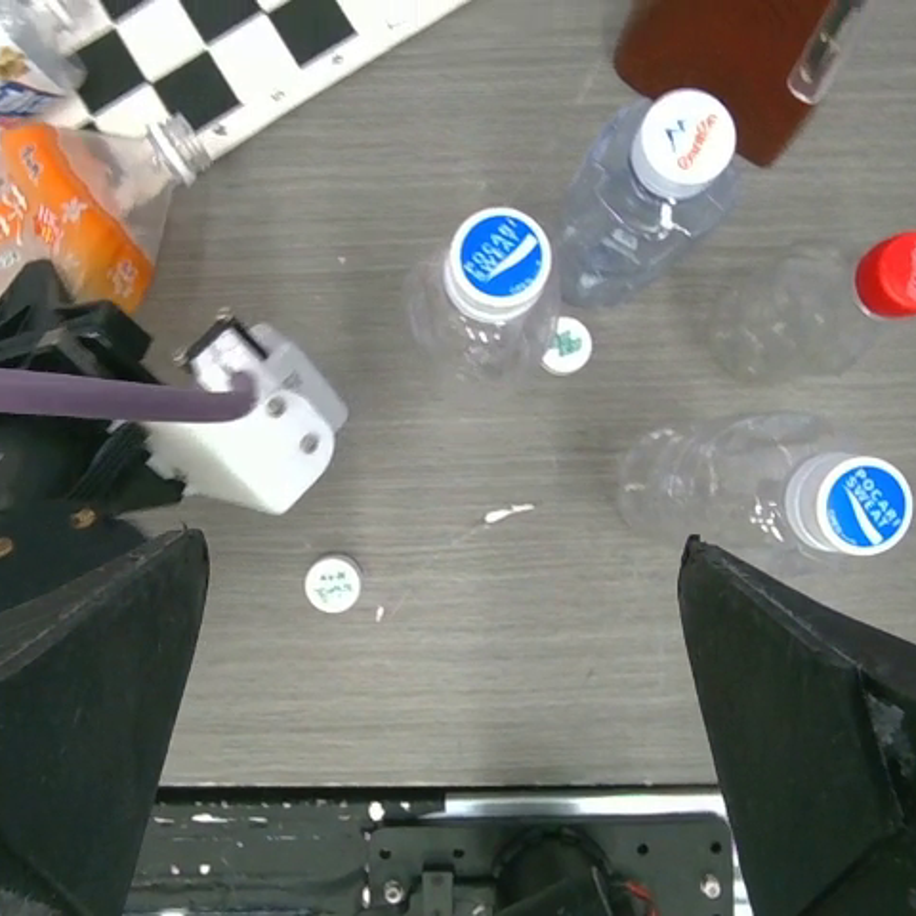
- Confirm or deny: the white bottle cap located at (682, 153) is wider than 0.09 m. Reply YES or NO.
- NO
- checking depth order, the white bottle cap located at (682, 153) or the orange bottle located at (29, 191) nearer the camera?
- the white bottle cap
